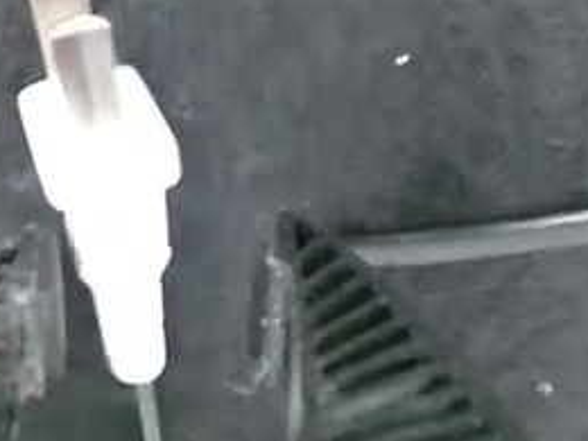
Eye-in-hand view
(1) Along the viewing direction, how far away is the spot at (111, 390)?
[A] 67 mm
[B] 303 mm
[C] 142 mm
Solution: C
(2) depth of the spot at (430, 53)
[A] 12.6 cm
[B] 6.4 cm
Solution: A
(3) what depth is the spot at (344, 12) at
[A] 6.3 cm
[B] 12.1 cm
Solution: B
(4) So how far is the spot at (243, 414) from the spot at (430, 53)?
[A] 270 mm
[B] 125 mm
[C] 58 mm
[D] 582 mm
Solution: C
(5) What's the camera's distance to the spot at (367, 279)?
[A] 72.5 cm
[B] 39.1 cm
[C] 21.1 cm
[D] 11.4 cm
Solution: D
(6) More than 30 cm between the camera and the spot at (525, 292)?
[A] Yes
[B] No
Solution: B
